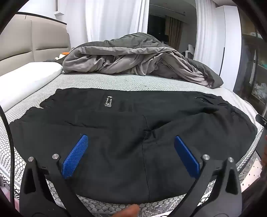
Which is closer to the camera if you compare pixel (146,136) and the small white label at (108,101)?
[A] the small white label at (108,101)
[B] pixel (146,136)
B

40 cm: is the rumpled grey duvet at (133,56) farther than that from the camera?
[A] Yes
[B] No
A

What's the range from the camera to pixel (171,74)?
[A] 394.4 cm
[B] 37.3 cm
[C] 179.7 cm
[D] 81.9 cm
D

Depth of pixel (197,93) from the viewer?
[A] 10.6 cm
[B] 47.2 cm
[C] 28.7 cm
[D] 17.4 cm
B

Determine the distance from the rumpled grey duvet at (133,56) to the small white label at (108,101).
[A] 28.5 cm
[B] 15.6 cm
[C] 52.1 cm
C

